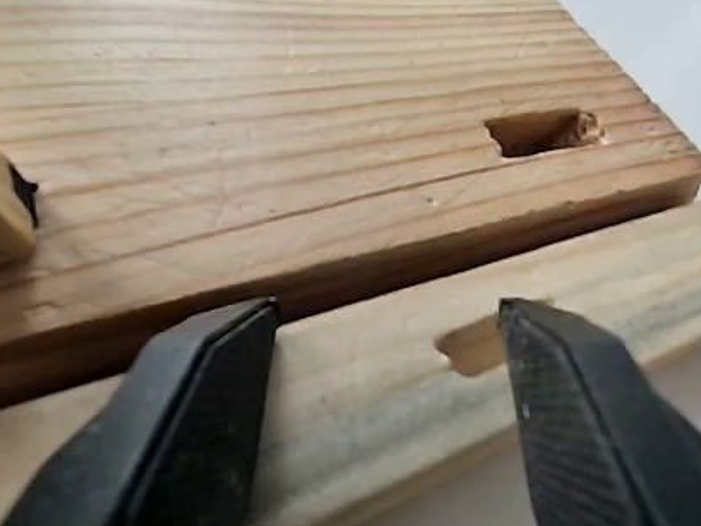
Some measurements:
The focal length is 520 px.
Camera distance of point [293, 492]? [metres] 0.083 m
Of point [199, 107] and point [88, 381], which lies nearer to the camera? Point [88, 381]
whats closer to the camera point [35, 432] or point [364, 5] Point [35, 432]
Which one's nearer, point [377, 125] or point [168, 254]? Point [168, 254]
Find the distance between point [293, 492] and point [199, 107]. [metres] 0.082 m
